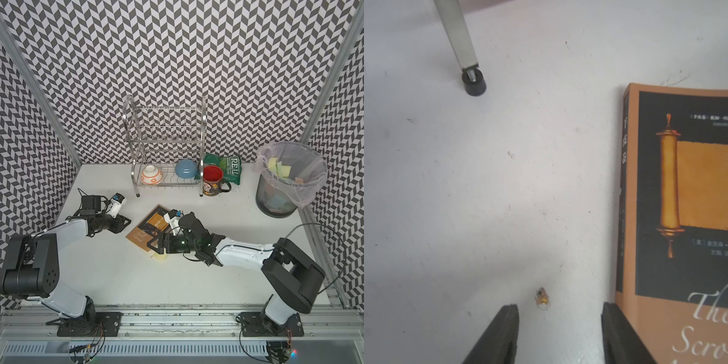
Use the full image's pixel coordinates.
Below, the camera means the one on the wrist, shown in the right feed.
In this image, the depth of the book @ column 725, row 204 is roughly 0.143 metres.
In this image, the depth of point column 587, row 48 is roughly 0.192 metres.
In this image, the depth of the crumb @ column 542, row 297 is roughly 0.130 metres.
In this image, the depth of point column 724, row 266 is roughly 0.131 metres.
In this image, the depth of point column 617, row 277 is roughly 0.136 metres.
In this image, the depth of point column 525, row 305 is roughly 0.129 metres.
